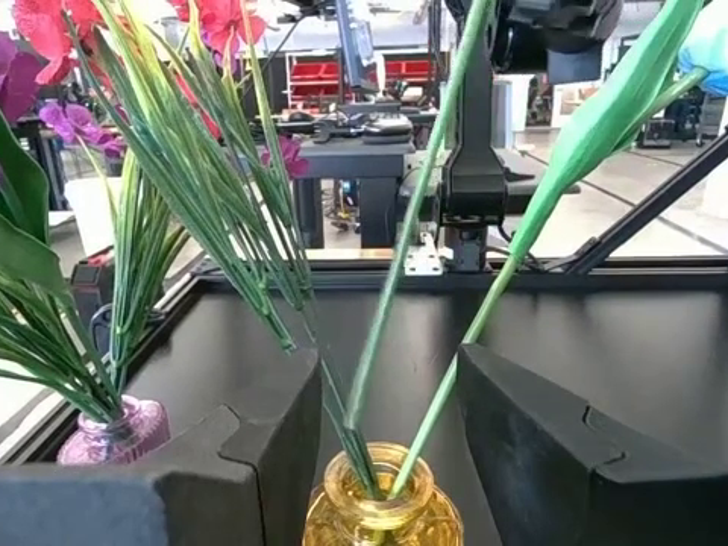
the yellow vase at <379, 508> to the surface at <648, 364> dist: 390 mm
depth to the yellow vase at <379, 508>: 191 mm
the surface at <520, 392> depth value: 80 mm
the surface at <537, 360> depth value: 488 mm
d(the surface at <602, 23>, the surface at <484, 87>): 309 mm
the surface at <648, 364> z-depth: 477 mm
